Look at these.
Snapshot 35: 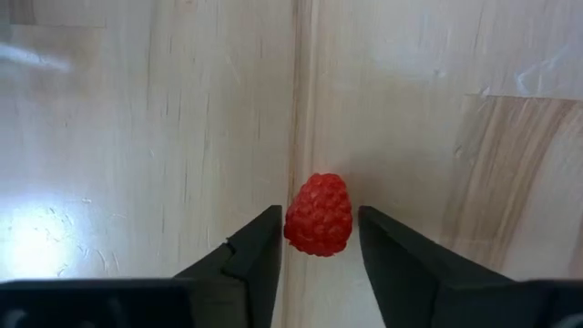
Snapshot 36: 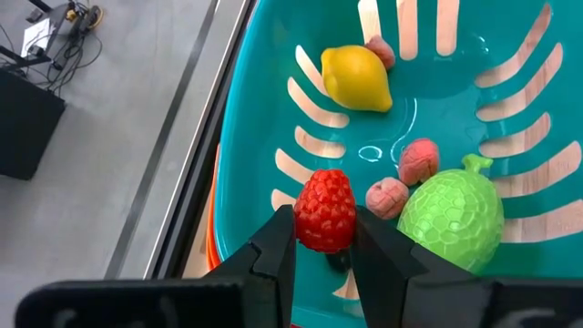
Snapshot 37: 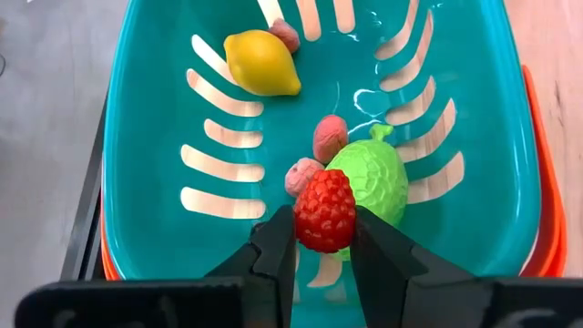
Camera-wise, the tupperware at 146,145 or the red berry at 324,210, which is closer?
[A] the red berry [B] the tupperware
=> A
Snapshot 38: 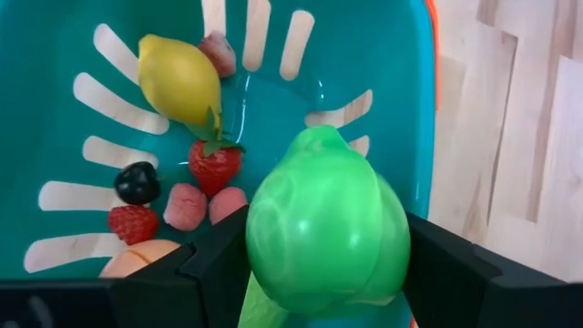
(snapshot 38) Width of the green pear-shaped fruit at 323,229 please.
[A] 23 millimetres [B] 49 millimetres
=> B
